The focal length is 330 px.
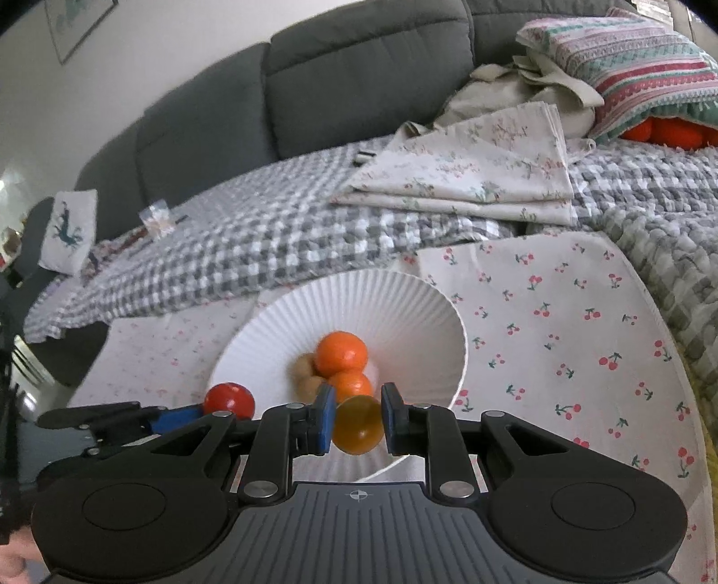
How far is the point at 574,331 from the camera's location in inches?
8.63

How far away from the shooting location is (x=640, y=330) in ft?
0.594

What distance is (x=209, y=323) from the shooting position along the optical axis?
0.425m

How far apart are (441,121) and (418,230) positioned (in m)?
0.321

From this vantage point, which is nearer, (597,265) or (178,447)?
(178,447)

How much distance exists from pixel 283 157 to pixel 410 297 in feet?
2.486

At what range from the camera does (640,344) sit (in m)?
0.176

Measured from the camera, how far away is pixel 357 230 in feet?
1.297

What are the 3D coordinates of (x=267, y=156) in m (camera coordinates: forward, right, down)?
(0.873, -0.269, -0.447)

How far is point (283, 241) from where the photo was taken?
0.432m

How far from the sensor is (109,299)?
553 mm

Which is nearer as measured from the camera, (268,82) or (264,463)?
(264,463)

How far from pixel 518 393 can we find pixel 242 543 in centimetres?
21.7

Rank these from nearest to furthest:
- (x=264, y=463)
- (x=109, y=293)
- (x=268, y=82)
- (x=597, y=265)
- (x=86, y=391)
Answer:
(x=264, y=463)
(x=597, y=265)
(x=86, y=391)
(x=109, y=293)
(x=268, y=82)

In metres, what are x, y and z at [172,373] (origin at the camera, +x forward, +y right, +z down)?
(0.373, -0.240, 0.081)

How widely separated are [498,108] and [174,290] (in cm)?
60.7

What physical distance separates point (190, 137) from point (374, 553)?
1.175 metres

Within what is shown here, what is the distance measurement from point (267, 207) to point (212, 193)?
1.425 ft

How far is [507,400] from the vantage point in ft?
0.699

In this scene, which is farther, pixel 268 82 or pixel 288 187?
pixel 268 82

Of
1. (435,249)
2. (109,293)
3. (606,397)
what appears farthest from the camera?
(109,293)

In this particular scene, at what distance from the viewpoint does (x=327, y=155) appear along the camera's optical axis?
73.4 cm

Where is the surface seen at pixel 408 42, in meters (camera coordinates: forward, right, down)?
(0.614, 0.115, -0.646)
